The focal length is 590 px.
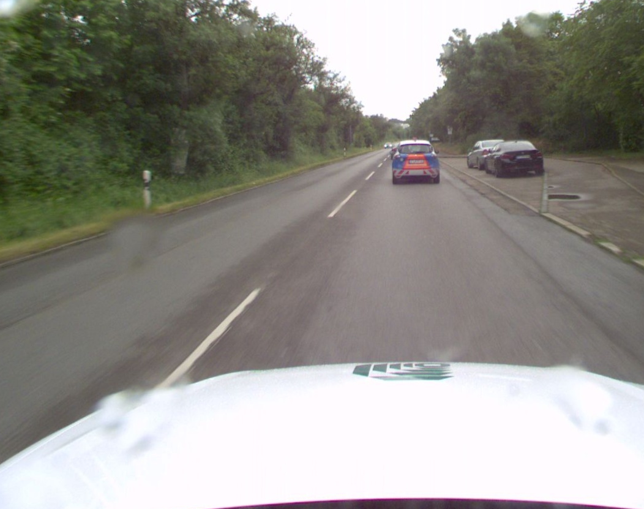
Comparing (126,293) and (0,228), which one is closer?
(126,293)

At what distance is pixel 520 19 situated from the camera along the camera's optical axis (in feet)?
176

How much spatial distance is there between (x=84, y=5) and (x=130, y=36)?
9.28 ft

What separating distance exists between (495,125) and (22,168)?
4338cm

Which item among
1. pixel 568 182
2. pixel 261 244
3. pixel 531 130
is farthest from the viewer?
pixel 531 130

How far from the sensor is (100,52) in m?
19.1

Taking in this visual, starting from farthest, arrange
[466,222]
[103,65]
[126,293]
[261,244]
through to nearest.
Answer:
[103,65] → [466,222] → [261,244] → [126,293]

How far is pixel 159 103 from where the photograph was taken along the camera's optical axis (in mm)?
23121

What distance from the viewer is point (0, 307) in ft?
23.0

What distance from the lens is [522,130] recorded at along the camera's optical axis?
164 ft

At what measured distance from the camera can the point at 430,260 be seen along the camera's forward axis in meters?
7.60

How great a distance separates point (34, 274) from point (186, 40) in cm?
1464

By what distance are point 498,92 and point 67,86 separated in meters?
38.4

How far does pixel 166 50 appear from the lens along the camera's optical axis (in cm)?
2235

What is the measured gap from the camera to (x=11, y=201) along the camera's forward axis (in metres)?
15.0

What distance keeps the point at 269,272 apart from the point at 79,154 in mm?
13165

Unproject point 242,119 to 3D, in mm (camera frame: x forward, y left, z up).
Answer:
(32953, 4354, 7484)

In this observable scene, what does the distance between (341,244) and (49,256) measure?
4741 mm

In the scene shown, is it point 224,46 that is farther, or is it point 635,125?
point 635,125

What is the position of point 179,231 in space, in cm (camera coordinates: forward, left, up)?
(1216, 272, 51)

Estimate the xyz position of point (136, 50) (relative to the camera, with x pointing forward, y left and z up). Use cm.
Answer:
(2099, 649, 716)

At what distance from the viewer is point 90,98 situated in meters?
20.7

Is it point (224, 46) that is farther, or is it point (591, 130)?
point (591, 130)
